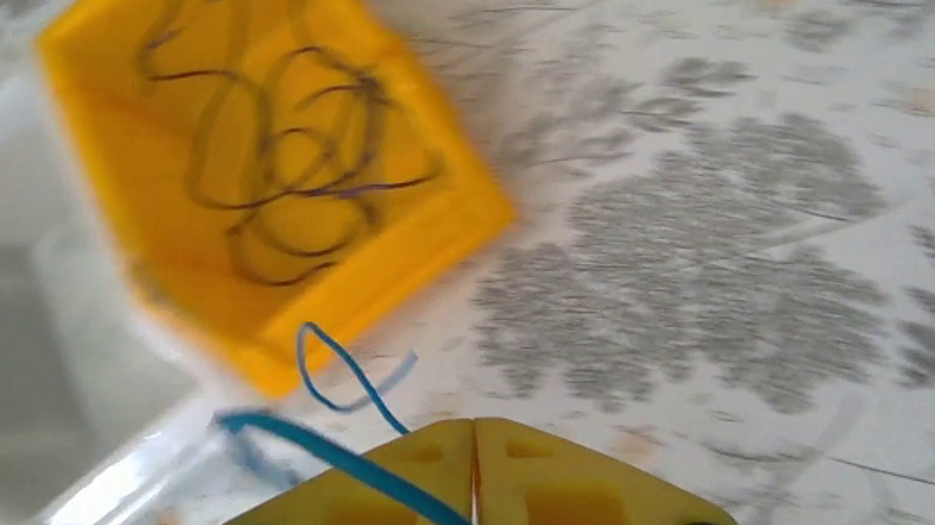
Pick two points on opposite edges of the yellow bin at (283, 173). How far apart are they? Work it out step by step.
Physical size ≈ 12.2 cm
Edges: (115, 239), (389, 31)
Size in pixels = √((389 - 115)² + (239 - 31)²) = 344 px
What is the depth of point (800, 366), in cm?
22.4
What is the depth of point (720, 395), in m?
0.231
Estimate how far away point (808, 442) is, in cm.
21.8
